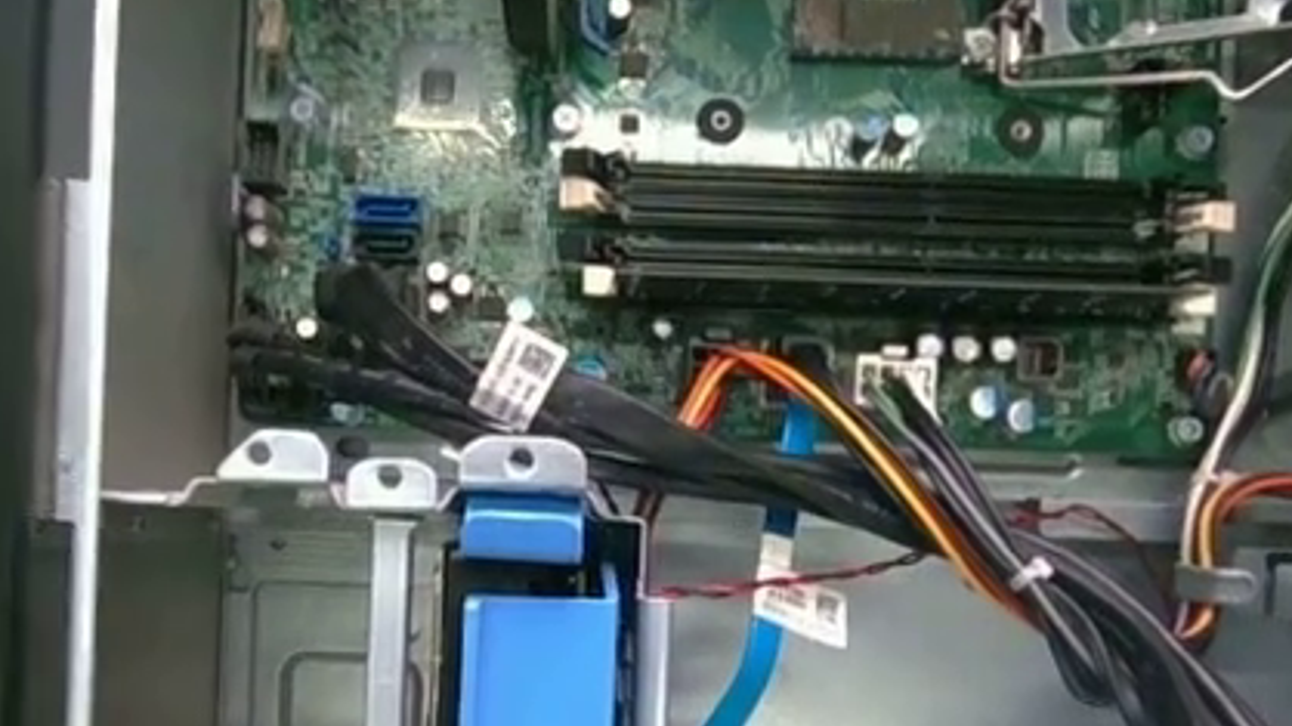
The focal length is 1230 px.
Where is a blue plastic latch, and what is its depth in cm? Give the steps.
Location: (539, 656)
Endpoints: (463, 676), (617, 682)
Apparent span = √((617 - 463)² + (682 - 676)²) = 154 px
True span ≈ 2.1 cm
Distance from the camera = focal length · true span / apparent span = 1230 · 2.1 / 154 = 16.8 cm
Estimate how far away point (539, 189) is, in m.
0.308
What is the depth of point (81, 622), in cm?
16.1
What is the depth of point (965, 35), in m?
0.304
